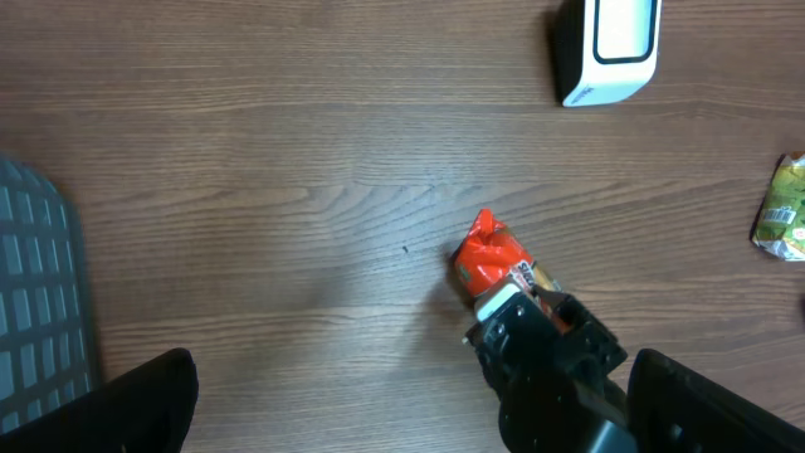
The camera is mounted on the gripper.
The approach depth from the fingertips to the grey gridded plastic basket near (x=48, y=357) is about 14.2 centimetres.
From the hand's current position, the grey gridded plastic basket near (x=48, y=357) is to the left.
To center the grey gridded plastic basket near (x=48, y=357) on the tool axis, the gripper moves 24.8 centimetres to the left and 13.4 centimetres down.
